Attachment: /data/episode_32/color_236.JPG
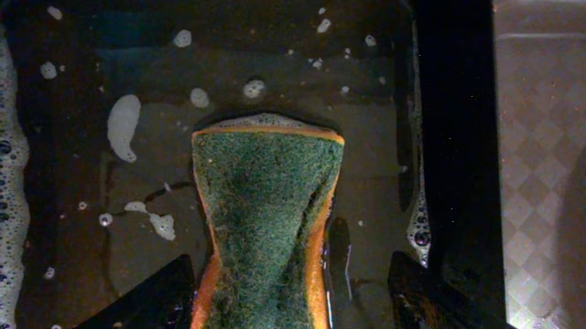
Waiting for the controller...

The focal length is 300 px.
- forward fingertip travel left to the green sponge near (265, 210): 1.2 cm
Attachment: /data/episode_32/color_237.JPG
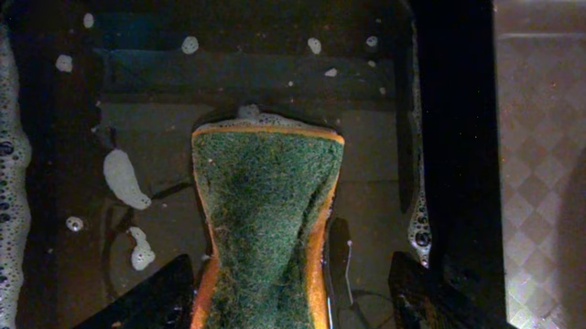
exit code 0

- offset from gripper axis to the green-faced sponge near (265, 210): 0.9 cm to the left and 1.4 cm up
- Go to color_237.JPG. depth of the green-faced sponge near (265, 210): 10.1 cm
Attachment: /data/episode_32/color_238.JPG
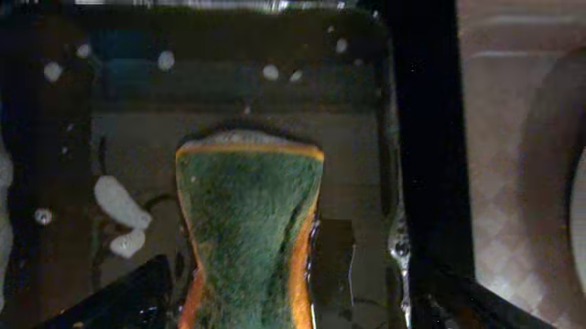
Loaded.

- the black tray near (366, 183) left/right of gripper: right
